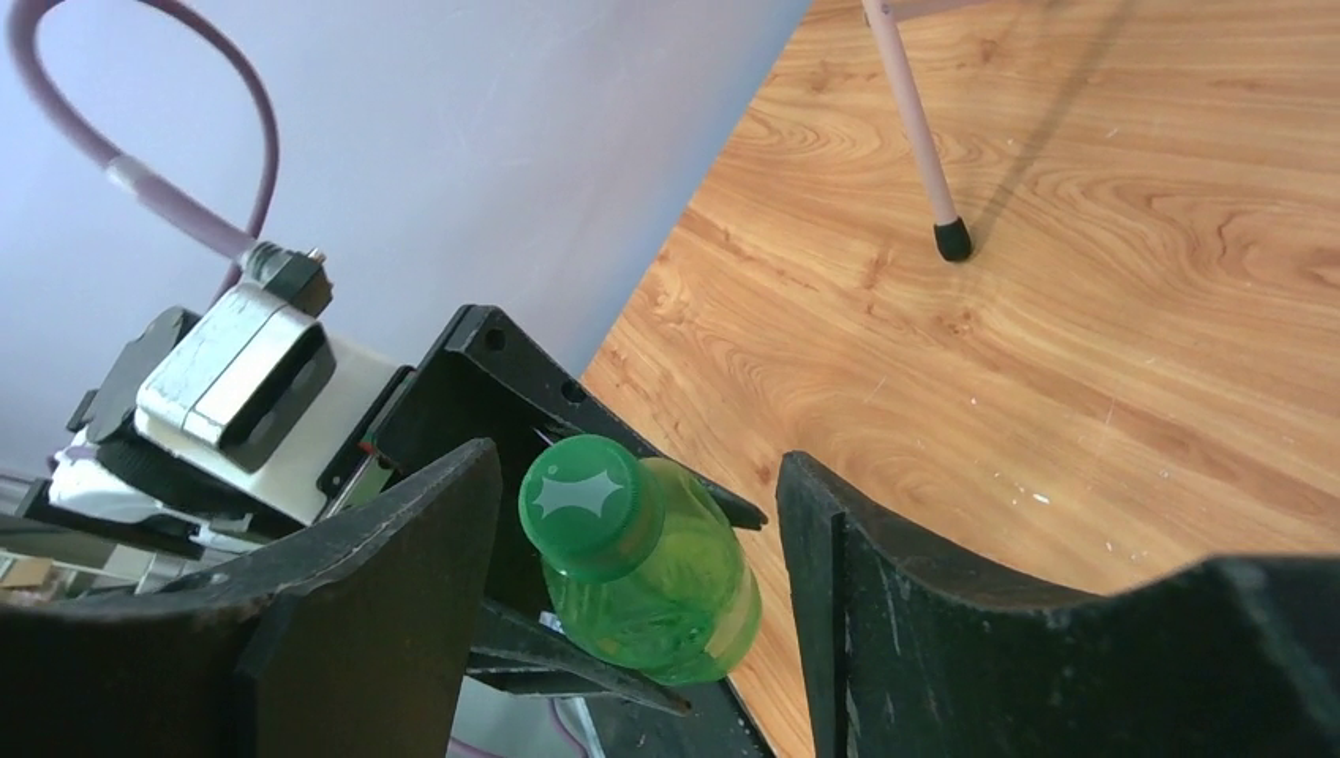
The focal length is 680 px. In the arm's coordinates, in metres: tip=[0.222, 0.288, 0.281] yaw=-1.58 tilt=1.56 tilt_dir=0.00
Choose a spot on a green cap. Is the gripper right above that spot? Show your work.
Green cap: at (593, 514)
Where the gripper would land: (636, 457)
Offset right in the image ≈ -0.010 m
Offset up in the image ≈ -0.011 m
Image right, in the arm's axes = (cos(yaw), sin(yaw)) = (cos(-1.58), sin(-1.58)) = (-0.009, -1.000)
Image up, in the arm's axes = (-sin(yaw), cos(yaw)) = (1.000, -0.009)
Move = offset right · image right + offset up · image up = -0.010 · (-0.009, -1.000) + (-0.011) · (1.000, -0.009) = (-0.011, 0.010) m
Goal = tip + move = (0.222, 0.288) + (-0.011, 0.010) = (0.211, 0.298) m
Length of the move = √((-0.011)² + 0.010²) = 0.015 m
Lined up (within 0.02 m)? 0.015 < 0.02, so yes
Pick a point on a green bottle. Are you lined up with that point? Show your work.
Green bottle: at (653, 591)
Where the gripper would land: (636, 457)
Offset right in the image ≈ -0.024 m, after correcting for the viewing angle (in raw pixels, the point is right of the landing spot)
Offset up in the image ≈ -0.016 m
Image right, in the arm's axes = (cos(yaw), sin(yaw)) = (cos(-1.58), sin(-1.58)) = (-0.009, -1.000)
Image up, in the arm's axes = (-sin(yaw), cos(yaw)) = (1.000, -0.009)
Move = offset right · image right + offset up · image up = -0.024 · (-0.009, -1.000) + (-0.016) · (1.000, -0.009) = (-0.016, 0.024) m
Goal = tip + move = (0.222, 0.288) + (-0.016, 0.024) = (0.206, 0.312) m
Length of the move = √((-0.016)² + 0.024²) = 0.029 m
Lined up (within 0.02 m)? 0.029 ≥ 0.02, so no
